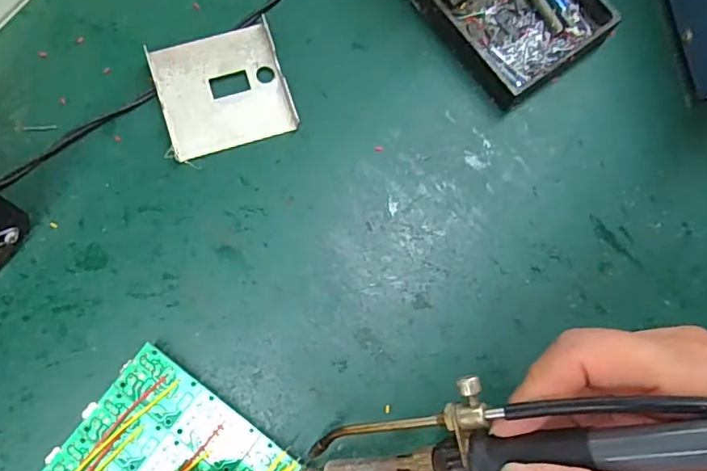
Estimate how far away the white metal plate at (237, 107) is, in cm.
30.6
